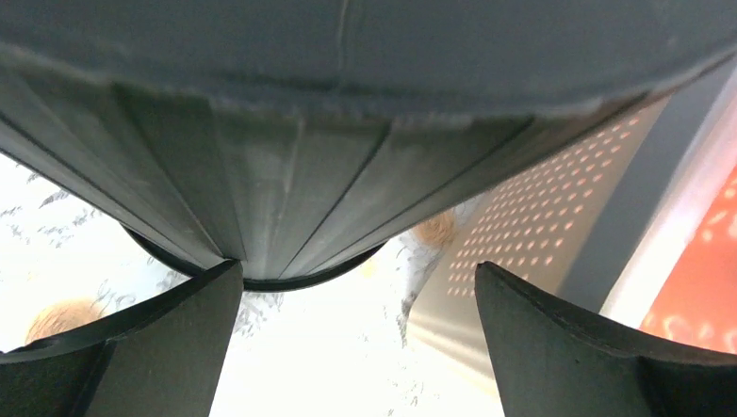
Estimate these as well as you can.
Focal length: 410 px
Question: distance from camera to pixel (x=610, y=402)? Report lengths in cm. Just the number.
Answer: 7.0

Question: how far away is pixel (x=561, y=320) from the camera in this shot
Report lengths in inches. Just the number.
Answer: 3.6

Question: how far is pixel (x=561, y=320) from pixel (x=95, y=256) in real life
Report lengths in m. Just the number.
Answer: 0.281

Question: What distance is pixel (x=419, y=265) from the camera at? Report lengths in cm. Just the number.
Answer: 31.7

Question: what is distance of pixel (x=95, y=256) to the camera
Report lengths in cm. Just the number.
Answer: 26.2

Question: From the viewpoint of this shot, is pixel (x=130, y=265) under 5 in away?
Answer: no

